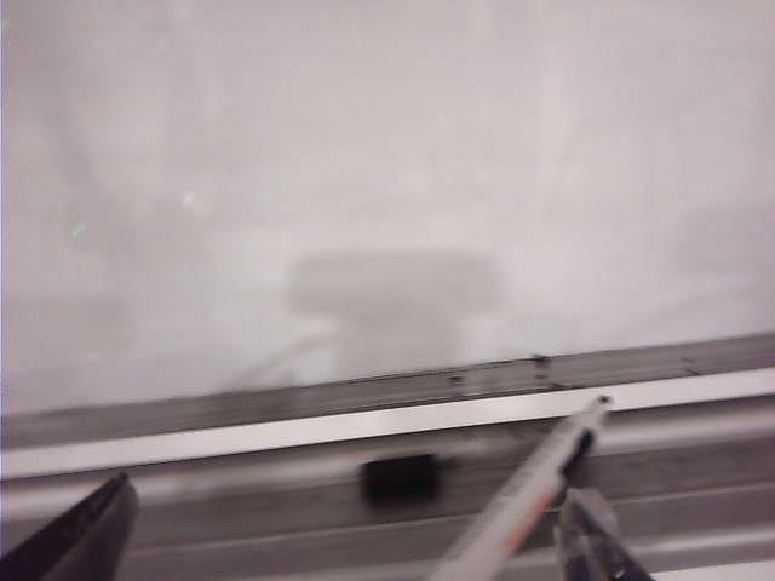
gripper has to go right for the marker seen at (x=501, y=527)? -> yes
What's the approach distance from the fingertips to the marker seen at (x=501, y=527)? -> 0.058 metres.
